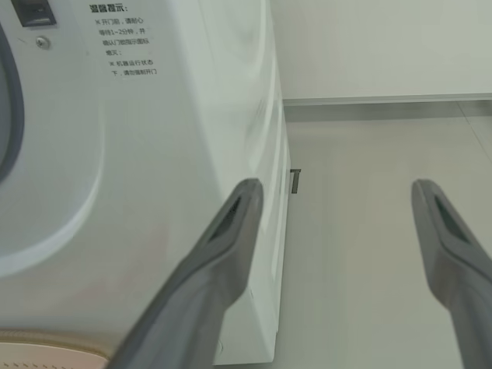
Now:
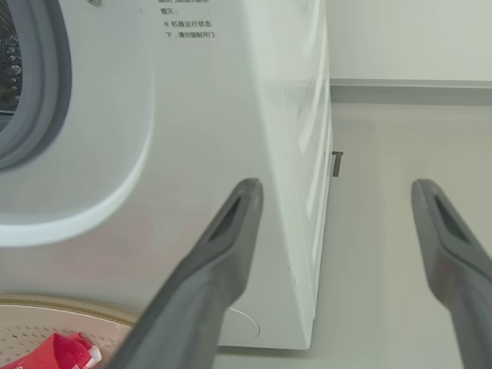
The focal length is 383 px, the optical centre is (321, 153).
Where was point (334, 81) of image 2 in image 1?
[287, 101]
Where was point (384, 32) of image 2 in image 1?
[333, 53]
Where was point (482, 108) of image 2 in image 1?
[430, 120]
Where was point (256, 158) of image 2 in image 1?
[202, 179]
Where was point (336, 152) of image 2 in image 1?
[293, 170]
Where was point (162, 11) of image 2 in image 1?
[107, 52]
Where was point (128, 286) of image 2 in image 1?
[92, 315]
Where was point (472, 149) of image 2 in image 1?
[421, 159]
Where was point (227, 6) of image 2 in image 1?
[167, 46]
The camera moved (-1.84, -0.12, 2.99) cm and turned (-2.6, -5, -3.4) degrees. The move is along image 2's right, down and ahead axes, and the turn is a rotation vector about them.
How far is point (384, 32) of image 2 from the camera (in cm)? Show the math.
Same point in image 1: (333, 53)
Lens distortion: small
Corrected for the turn = (333, 53) rotated by (2.6, 5, 3.4) degrees = (374, 35)
Shift in x = 374 - 384 = -10 px
Pixels from centre = 374 - 321 = 53 px
Depth = (focal length × move right - pixels from centre × move ahead) / shift = (383 × (-1.84) - 53 × 2.99) / (-10) = (-704.72 - 158.47) / (-10) = -863.19 / (-10) = 86.3 cm
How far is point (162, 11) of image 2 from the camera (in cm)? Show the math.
Same point in image 1: (107, 52)
Lens distortion: small
Corrected for the turn = (107, 52) rotated by (2.6, 5, 3.4) degrees = (153, 27)
Shift in y = 27 - 11 = 16 px
Pixels from centre = 27 - 153 = -126 px
Depth = (focal length × move down - pixels from centre × move ahead) / shift = (383 × (-0.12) - (-126) × 2.99) / 16 = (-45.96 - (-376.74)) / 16 = 330.78 / 16 = 20.7 cm
